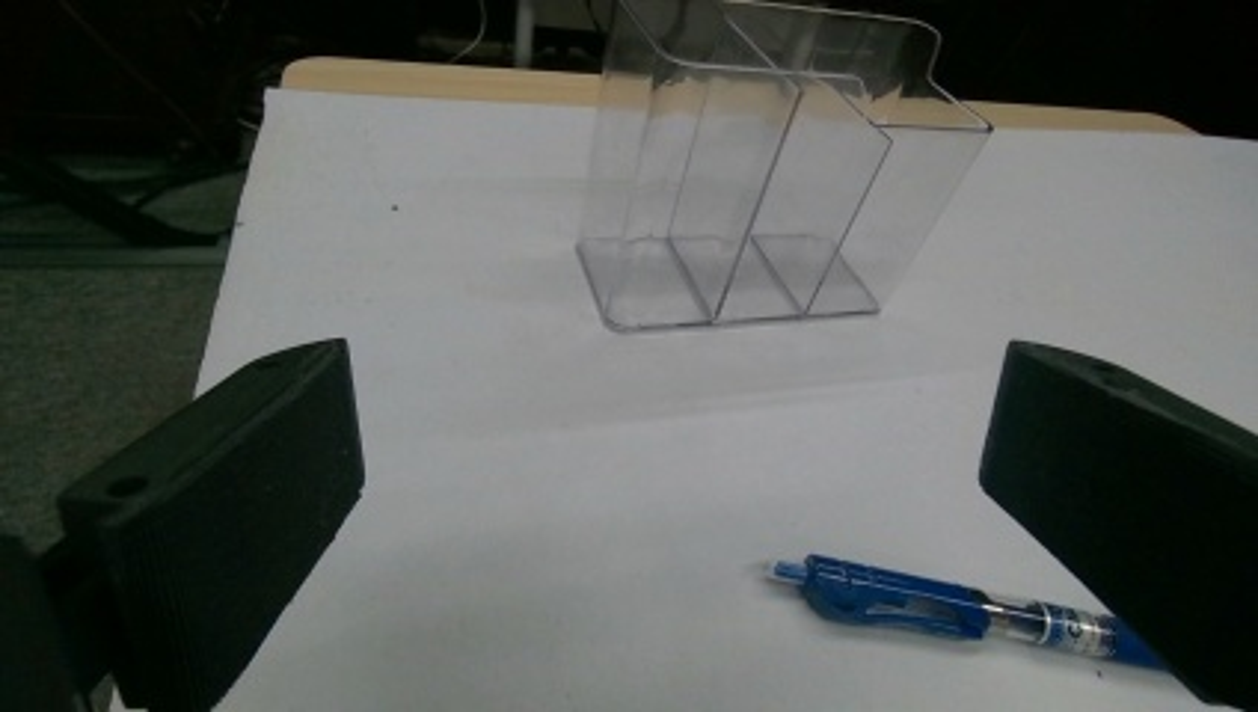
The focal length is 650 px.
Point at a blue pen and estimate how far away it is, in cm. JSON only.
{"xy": [858, 594], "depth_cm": 17.4}
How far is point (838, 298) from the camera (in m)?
0.268
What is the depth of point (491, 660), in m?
0.154
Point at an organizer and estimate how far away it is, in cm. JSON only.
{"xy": [784, 152], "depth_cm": 20.8}
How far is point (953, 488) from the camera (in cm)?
21.9
